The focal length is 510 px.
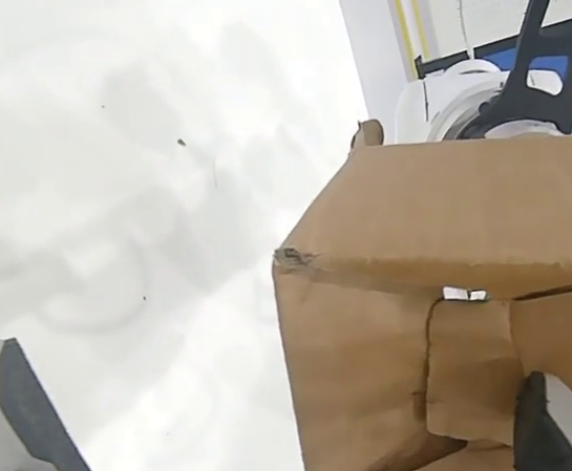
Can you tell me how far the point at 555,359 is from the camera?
0.11m

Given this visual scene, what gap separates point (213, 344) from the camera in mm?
358

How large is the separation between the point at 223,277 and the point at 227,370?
0.227 feet

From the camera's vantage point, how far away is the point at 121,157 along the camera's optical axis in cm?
31.8

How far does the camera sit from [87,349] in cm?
27.0

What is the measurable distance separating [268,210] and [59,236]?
20.1 cm

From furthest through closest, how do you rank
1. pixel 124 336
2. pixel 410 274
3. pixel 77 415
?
pixel 124 336 → pixel 77 415 → pixel 410 274

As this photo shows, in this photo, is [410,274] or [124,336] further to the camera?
[124,336]

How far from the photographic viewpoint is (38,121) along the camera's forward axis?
0.28 metres

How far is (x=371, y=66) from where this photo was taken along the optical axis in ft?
8.25

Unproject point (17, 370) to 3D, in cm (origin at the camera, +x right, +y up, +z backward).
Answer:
(-5.1, -2.5, -9.5)

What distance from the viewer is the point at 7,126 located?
26.0 centimetres

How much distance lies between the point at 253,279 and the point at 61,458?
1.077 ft

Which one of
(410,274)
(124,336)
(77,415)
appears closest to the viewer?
(410,274)

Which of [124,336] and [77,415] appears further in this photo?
[124,336]

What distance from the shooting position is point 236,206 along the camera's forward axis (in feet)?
1.34

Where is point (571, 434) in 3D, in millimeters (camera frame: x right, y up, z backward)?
(56, -38, -89)

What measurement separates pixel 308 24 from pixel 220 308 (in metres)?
0.33

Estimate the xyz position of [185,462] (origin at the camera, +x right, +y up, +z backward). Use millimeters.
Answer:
(-68, -148, -315)

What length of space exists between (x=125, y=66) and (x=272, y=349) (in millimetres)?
230

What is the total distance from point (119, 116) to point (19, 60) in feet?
0.20

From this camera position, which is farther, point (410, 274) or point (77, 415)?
point (77, 415)

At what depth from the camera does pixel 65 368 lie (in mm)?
257
